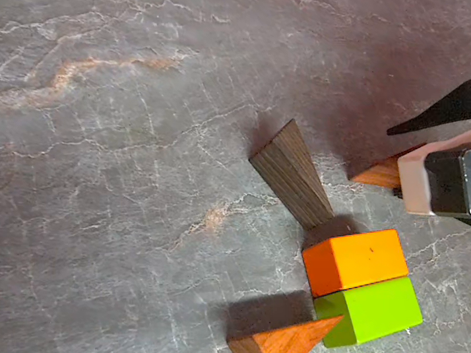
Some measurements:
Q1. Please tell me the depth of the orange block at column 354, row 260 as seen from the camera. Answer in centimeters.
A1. 27 centimeters

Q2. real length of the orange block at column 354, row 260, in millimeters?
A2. 66 millimeters

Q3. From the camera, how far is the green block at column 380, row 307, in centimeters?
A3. 27 centimeters

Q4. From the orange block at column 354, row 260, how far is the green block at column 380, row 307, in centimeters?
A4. 3 centimeters

